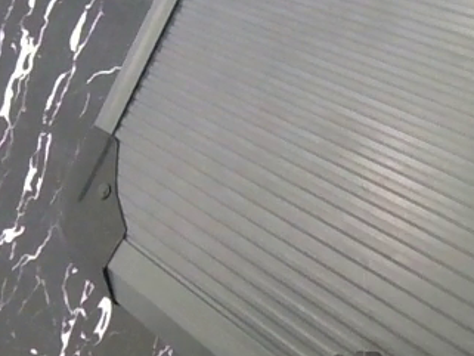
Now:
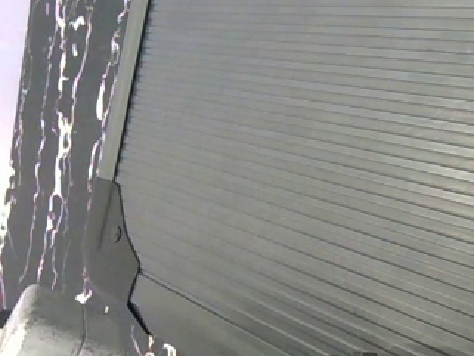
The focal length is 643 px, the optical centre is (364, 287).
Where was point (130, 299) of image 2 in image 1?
[108, 264]
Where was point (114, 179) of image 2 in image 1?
[114, 133]
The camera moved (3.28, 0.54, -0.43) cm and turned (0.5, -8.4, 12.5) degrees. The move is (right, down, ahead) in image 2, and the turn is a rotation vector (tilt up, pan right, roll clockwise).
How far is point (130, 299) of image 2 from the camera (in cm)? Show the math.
In image 1: (108, 264)
Lens distortion: small
Corrected for the turn = (108, 264) rotated by (-0.5, 8.4, -12.5) degrees = (213, 314)
Shift in x = 213 − 130 = 83 px
Pixels from centre = 213 − 364 = -151 px
Depth = (focal length × move right − pixels from centre × move ahead) ÷ shift = (643 × 3.28 − (-151) × (-0.43)) ÷ 83 = (2109.04 − 64.93) ÷ 83 = 2044.11 ÷ 83 = 24.6 cm
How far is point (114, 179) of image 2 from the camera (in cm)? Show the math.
In image 1: (114, 133)
Lens distortion: small
Corrected for the turn = (114, 133) rotated by (-0.5, 8.4, -12.5) degrees = (192, 191)
Shift in x = 192 − 114 = 78 px
Pixels from centre = 192 − 364 = -172 px
Depth = (focal length × move right − pixels from centre × move ahead) ÷ shift = (643 × 3.28 − (-172) × (-0.43)) ÷ 78 = (2109.04 − 73.96) ÷ 78 = 2035.08 ÷ 78 = 26.1 cm
